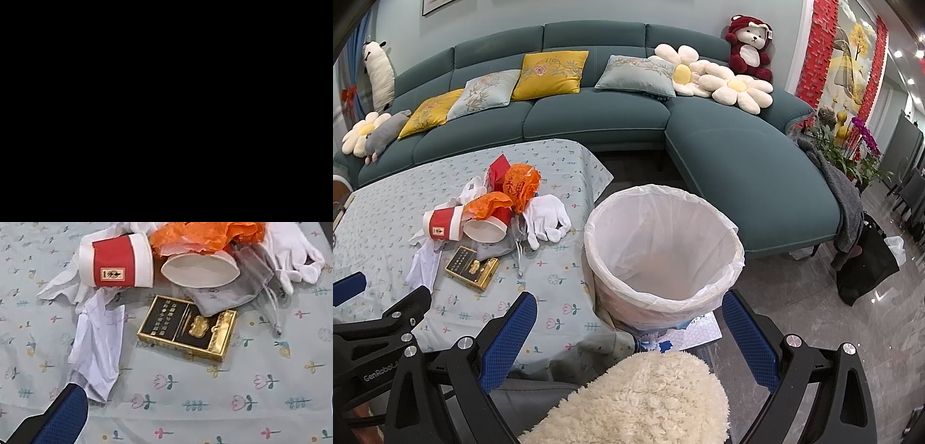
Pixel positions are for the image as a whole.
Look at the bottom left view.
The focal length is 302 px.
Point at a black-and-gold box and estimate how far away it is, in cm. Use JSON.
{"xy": [186, 327], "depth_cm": 30.7}
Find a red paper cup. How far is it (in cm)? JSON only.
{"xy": [118, 266], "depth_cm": 32.7}
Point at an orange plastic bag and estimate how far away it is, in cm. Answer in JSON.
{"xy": [206, 232], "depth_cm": 30.4}
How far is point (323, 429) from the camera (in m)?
0.243
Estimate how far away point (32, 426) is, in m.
0.075
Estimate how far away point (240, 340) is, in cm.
30.7
